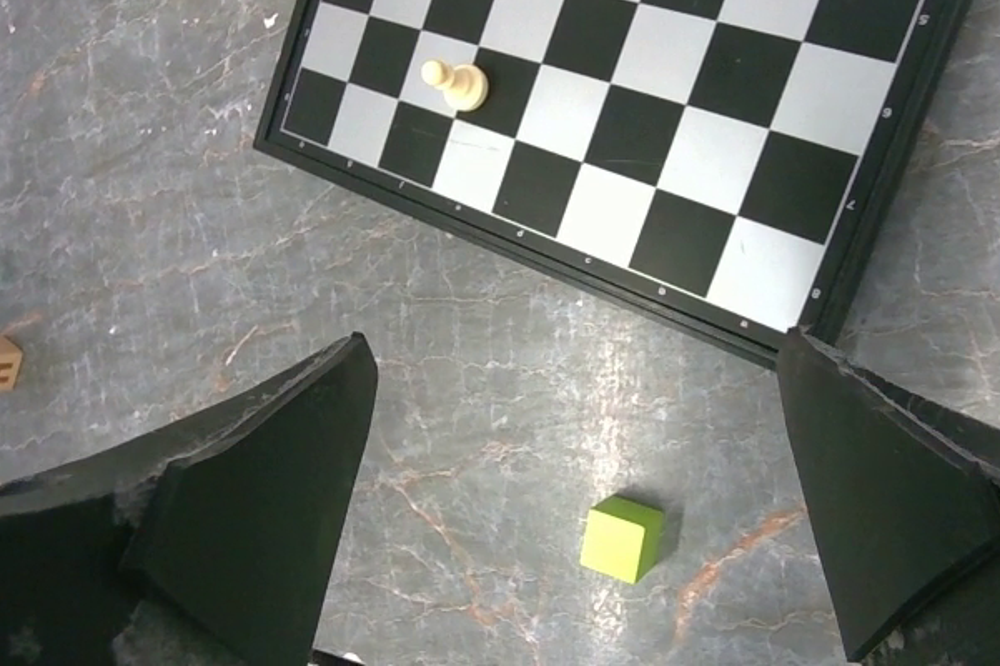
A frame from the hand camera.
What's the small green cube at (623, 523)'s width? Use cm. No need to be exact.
Roughly 3 cm
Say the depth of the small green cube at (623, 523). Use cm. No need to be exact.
Roughly 29 cm
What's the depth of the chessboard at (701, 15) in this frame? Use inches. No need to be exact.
Roughly 11 in
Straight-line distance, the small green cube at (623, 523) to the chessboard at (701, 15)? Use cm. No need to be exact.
Roughly 21 cm
